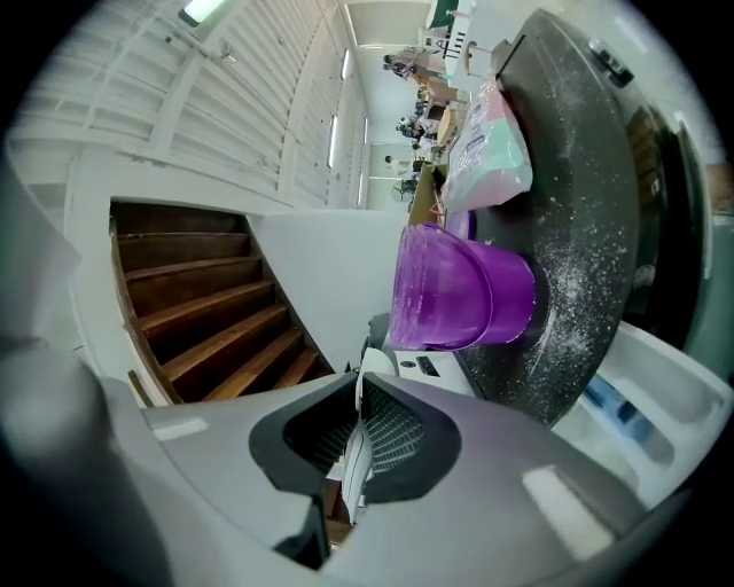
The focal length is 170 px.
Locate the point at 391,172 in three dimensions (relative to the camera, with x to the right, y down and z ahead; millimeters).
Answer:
(760, -3076, 4102)

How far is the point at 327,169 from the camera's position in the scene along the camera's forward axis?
11.036 ft

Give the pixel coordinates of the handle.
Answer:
(357, 441)

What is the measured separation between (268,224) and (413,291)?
1847mm

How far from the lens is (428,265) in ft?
0.521

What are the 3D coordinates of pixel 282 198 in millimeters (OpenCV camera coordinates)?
(-1076, -1183, 2043)

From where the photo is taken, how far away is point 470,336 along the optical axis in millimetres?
178

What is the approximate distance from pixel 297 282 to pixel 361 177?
3889mm

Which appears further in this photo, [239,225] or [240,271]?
[239,225]

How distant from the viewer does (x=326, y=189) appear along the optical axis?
3.548 meters

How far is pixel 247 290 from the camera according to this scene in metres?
1.226

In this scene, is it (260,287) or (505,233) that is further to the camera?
(260,287)

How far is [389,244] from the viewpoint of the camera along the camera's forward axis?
5.006ft

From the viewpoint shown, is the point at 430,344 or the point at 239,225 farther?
the point at 239,225

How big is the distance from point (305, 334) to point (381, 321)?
2.835 feet

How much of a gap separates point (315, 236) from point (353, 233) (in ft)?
1.178

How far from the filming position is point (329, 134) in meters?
2.983

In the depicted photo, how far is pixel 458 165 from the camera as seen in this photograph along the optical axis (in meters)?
0.219
